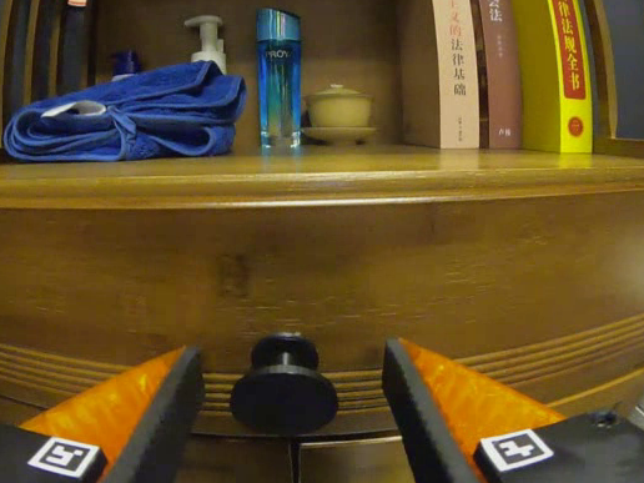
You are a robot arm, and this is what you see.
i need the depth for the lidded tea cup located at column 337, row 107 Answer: 41.1cm.
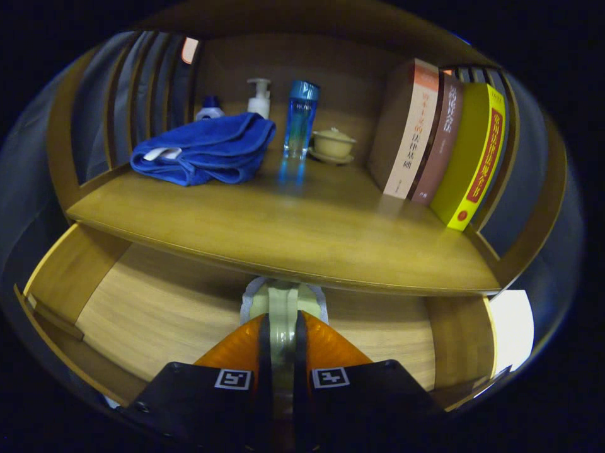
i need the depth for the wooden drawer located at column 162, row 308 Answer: 16.8cm.
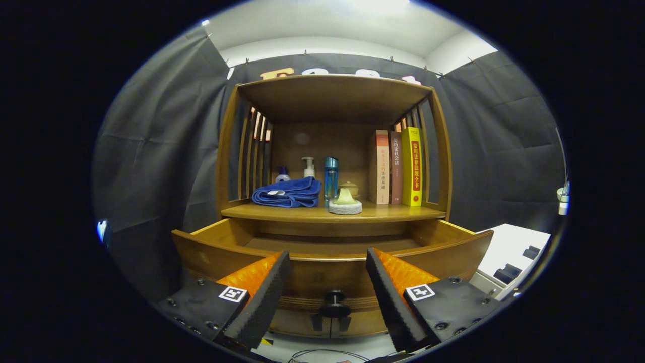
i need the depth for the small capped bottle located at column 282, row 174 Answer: 64.5cm.
